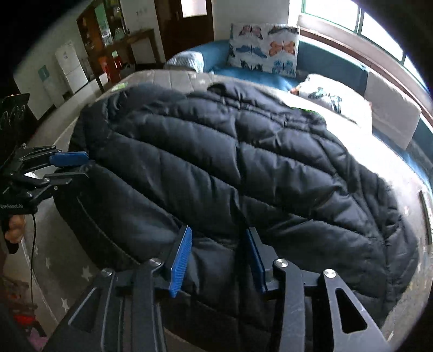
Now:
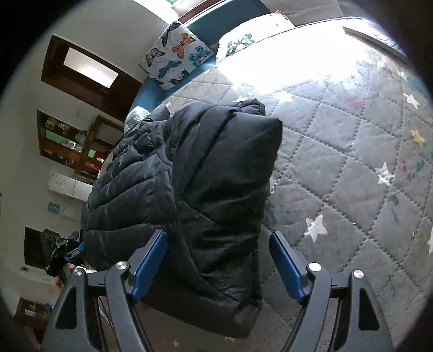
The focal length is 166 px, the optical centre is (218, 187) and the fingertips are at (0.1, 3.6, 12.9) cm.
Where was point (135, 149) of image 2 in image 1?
[321, 150]
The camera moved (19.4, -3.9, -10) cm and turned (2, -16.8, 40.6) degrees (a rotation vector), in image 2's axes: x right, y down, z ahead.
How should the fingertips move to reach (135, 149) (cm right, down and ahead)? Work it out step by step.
In image 1: (321, 150)
Lens distortion: too large to triangulate
Depth by eye ~ 18.7 cm
Right of the camera ~ -10.4 cm
Down from the camera ~ -4.9 cm
Offset = (right, down, depth) - fingertips = (-10.4, -4.9, 18.7) - (0.1, 3.6, 12.9) = (-10.5, -8.5, 5.8) cm
Is that point where the fingertips would close? no
